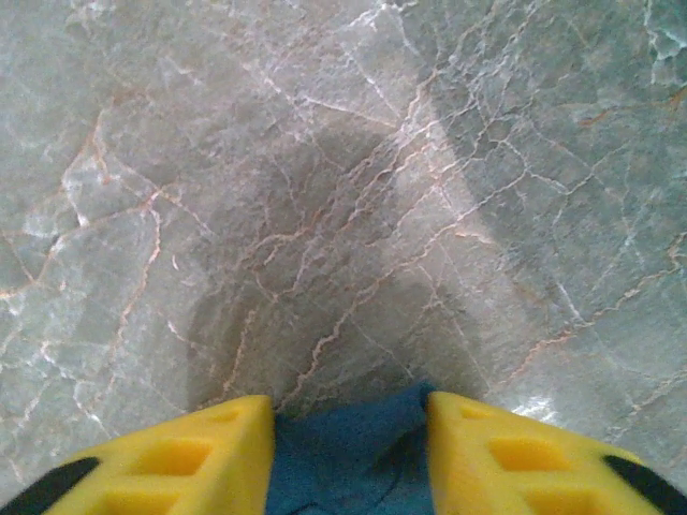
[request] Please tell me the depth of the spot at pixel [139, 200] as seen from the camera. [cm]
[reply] It's 8.5 cm away.
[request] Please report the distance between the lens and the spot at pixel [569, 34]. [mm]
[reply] That's 85 mm.
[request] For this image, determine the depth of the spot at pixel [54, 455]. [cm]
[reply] Approximately 9.3 cm.
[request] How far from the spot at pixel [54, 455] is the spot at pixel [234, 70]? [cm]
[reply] It comes to 9.3 cm.
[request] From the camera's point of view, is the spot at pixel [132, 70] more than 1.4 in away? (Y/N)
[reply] Y
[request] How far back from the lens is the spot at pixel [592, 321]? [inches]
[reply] Somewhere near 3.7 in.
